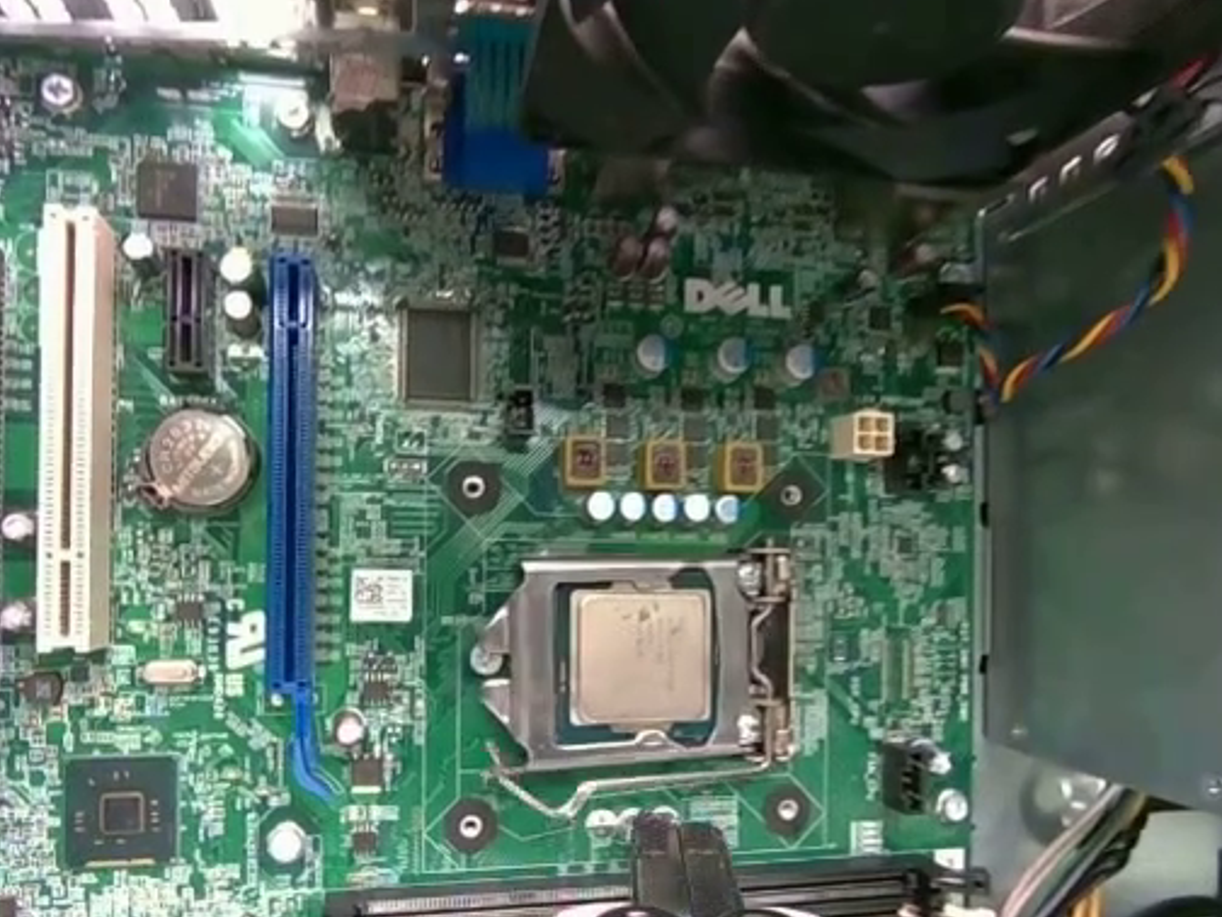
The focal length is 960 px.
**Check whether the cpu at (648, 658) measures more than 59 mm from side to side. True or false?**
false

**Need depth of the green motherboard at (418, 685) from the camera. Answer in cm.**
21.3 cm

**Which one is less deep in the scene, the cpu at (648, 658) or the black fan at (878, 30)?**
the black fan

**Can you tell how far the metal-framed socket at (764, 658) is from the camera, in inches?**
9.0 in

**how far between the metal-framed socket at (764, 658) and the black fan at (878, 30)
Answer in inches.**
5.4 in

